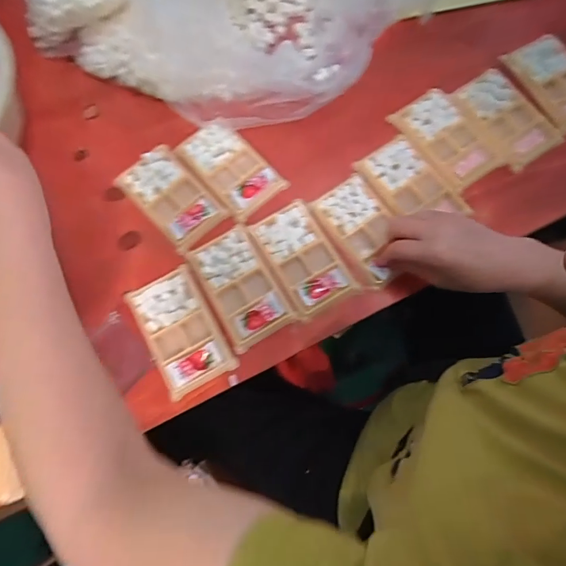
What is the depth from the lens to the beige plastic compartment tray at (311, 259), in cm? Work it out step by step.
Opposite edges: (272, 213), (332, 303)
Actual size parallel to the image plane ≈ 12.7 cm
Size in the image = sqrt((332 - 272)^2 + (303 - 213)^2) = 108 px
Focal length ≈ 410 px
Distance = focal length * actual size / size in the image = 410 * 12.7 / 108 = 48.2 cm
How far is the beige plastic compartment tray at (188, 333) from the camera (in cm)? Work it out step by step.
Opposite edges: (153, 281), (206, 383)
Actual size parallel to the image plane ≈ 13.1 cm
Size in the image = sqrt((206 - 153)^2 + (383 - 281)^2) = 115 px
Distance = focal length * actual size / size in the image = 410 * 13.1 / 115 = 46.7 cm
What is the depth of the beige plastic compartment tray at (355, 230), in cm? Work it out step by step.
Opposite edges: (325, 193), (390, 279)
Actual size parallel to the image plane ≈ 13.0 cm
Size in the image = sqrt((390 - 325)^2 + (279 - 193)^2) = 108 px
Distance = focal length * actual size / size in the image = 410 * 13.0 / 108 = 49.4 cm
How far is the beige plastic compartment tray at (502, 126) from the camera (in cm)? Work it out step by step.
Opposite edges: (474, 78), (539, 156)
Actual size parallel to the image plane ≈ 13.1 cm
Size in the image = sqrt((539 - 474)^2 + (156 - 78)^2) = 102 px
Distance = focal length * actual size / size in the image = 410 * 13.1 / 102 = 52.7 cm
